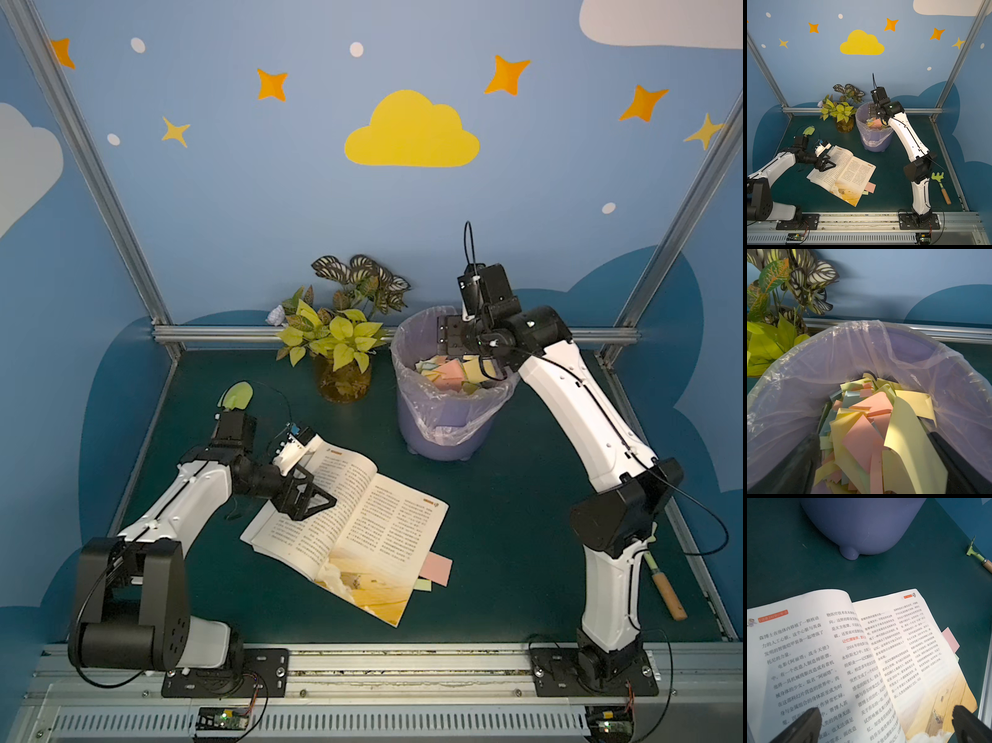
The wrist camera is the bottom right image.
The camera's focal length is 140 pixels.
Question: Forward gap along the tool axis between gripper tips and the book at pixel (799, 657)?
A. 0.9 cm
B. 1.7 cm
C. 3.1 cm
D. 5.9 cm
Answer: D. 5.9 cm

Question: how far left or right do the fingers have to go to be in line with the book at pixel (799, 657)
A. left: 9.8 cm
B. right: 9.8 cm
Answer: A. left: 9.8 cm

